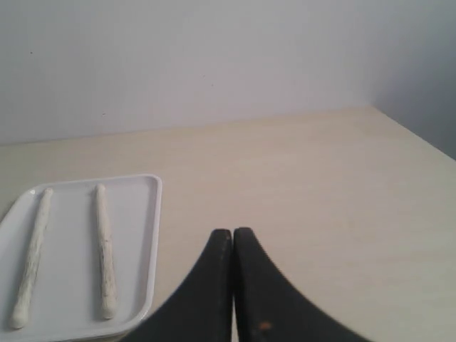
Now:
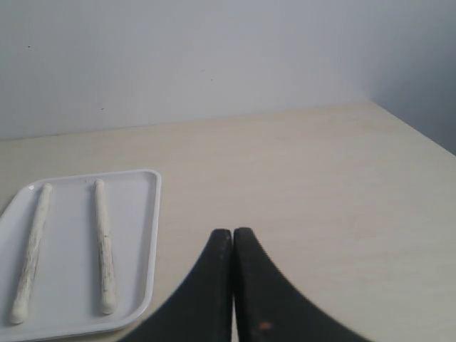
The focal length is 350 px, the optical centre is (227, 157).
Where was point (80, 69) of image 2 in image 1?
[81, 74]
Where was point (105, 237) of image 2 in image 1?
[105, 242]
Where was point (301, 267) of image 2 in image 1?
[301, 271]
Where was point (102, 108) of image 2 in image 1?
[103, 113]
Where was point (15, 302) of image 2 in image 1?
[15, 307]
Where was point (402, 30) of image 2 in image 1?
[401, 35]
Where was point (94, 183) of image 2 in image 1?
[95, 188]
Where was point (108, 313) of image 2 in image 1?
[109, 317]
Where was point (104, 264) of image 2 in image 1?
[105, 269]
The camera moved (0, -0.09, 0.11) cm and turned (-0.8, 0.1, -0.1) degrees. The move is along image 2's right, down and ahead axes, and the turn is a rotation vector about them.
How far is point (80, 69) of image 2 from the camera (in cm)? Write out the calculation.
Match in image 1: (81, 74)
Lens distortion: small
Without the rotation = (81, 74) rotated by (0.8, -0.1, 0.1) degrees = (80, 69)
Parallax in x = 80 - 80 = 0 px, too small to triangulate
Estimated depth ≈ 62.3 cm
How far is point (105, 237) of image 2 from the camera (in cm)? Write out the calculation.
Match in image 1: (105, 242)
Lens distortion: small
Without the rotation = (105, 242) rotated by (0.8, -0.1, 0.1) degrees = (105, 237)
Parallax in x = 105 - 105 = 0 px, too small to triangulate
Estimated depth ≈ 40.2 cm
